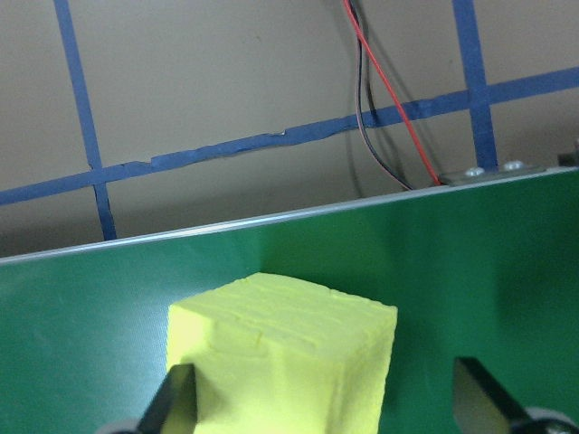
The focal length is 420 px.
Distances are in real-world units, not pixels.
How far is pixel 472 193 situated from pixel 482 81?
9.0 centimetres

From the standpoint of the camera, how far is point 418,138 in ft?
0.753

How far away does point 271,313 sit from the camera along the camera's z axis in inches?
5.67

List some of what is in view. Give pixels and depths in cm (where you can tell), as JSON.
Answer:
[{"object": "red cable", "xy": [403, 113]}, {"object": "block", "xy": [280, 362], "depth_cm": 12.4}]

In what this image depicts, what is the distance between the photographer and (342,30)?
0.760 ft

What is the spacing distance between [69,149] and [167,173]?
0.244 ft

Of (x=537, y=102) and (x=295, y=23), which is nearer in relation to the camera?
(x=537, y=102)

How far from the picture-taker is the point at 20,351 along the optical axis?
0.732 feet

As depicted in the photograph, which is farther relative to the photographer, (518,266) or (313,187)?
(313,187)

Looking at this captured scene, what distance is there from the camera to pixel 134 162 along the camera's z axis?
0.271 m

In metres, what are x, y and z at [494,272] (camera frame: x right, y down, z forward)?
(0.079, 0.022, 0.164)

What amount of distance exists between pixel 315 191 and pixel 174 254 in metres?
0.091

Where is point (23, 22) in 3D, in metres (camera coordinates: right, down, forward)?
(-0.181, -0.130, 0.278)

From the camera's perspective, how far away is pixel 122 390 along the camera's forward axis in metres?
0.210

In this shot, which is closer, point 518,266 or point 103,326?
point 518,266

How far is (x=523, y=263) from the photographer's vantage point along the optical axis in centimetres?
16.1

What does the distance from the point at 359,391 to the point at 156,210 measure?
0.186m

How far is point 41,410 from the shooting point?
0.734ft
